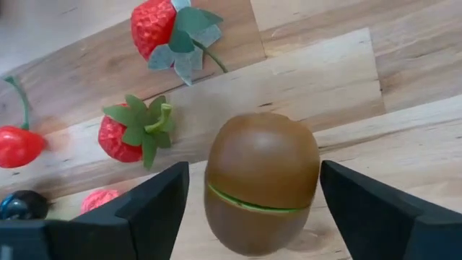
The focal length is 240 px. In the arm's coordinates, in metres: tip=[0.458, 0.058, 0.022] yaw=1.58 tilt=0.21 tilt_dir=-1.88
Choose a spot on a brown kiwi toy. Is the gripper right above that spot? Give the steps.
Brown kiwi toy: at (262, 170)
Going straight down, the gripper lands at: (258, 169)
Offset right in the picture ≈ 0.003 m
Offset up in the picture ≈ 0.008 m
Picture right, in the arm's axes = (cos(yaw), sin(yaw)) = (cos(1.58), sin(1.58)) = (-0.009, 1.000)
Picture up, in the arm's axes = (-sin(yaw), cos(yaw)) = (-1.000, -0.009)
Move = offset right × picture right + offset up × picture up = 0.003 × (-0.009, 1.000) + 0.008 × (-1.000, -0.009) = (-0.008, 0.003) m
Goal = tip + move = (0.458, 0.058) + (-0.008, 0.003) = (0.450, 0.061) m
Length of the move = √((-0.008)² + 0.003²) = 0.009 m
Lined up (within 0.02 m)? 0.009 < 0.02, so yes
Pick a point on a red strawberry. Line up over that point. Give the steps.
Red strawberry: at (153, 15)
Going straight down, the gripper lands at: (258, 169)
Offset right in the picture ≈ -0.044 m
Offset up in the picture ≈ 0.067 m
Picture right, in the arm's axes = (cos(yaw), sin(yaw)) = (cos(1.58), sin(1.58)) = (-0.009, 1.000)
Picture up, in the arm's axes = (-sin(yaw), cos(yaw)) = (-1.000, -0.009)
Move = offset right × picture right + offset up × picture up = -0.044 × (-0.009, 1.000) + 0.067 × (-1.000, -0.009) = (-0.067, -0.045) m
Goal = tip + move = (0.458, 0.058) + (-0.067, -0.045) = (0.391, 0.013) m
Length of the move = √((-0.067)² + (-0.045)²) = 0.081 m
Lined up already (within 0.02 m)? 0.081 ≥ 0.02, so no
